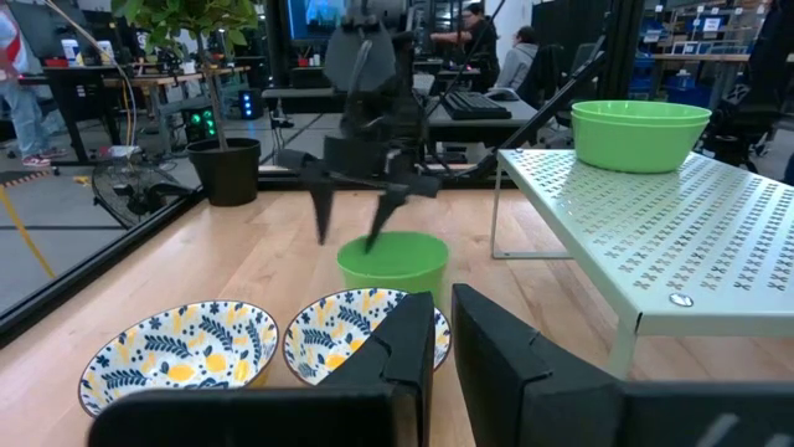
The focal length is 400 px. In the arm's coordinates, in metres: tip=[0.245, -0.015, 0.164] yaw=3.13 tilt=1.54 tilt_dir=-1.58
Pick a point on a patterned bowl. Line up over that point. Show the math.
Patterned bowl: pixel (200, 347)
Where the gripper would land: below the picture
Error right in the picture ≈ -0.171 m
Error up in the picture ≈ 0.166 m
Picture right, in the arm's axes = (cos(yaw), sin(yaw)) = (cos(3.13), sin(3.13)) = (-1.000, 0.012)
Picture up, in the arm's axes = (-sin(yaw), cos(yaw)) = (-0.012, -1.000)
Move = error right × picture right + error up × picture up = -0.171 × (-1.000, 0.012) + 0.166 × (-0.012, -1.000) = (0.169, -0.168) m
Goal = tip + move = (0.245, -0.015) + (0.169, -0.168) = (0.414, -0.183) m
Distance to move = √(0.169² + (-0.168)²) = 0.238 m
Lined up to begin with (within 0.02 m)? 0.238 ≥ 0.02, so no
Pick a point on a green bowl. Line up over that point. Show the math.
Green bowl: pixel (627, 148)
Where the gripper would land: below the picture
Error right in the picture ≈ 0.191 m
Error up in the picture ≈ 0.262 m
Picture right, in the arm's axes = (cos(yaw), sin(yaw)) = (cos(3.13), sin(3.13)) = (-1.000, 0.012)
Picture up, in the arm's axes = (-sin(yaw), cos(yaw)) = (-0.012, -1.000)
Move = error right × picture right + error up × picture up = 0.191 × (-1.000, 0.012) + 0.262 × (-0.012, -1.000) = (-0.194, -0.260) m
Goal = tip + move = (0.245, -0.015) + (-0.194, -0.260) = (0.051, -0.275) m
Distance to move = √((-0.194)² + (-0.260)²) = 0.324 m
Lined up to begin with (within 0.02 m)? 0.324 ≥ 0.02, so no
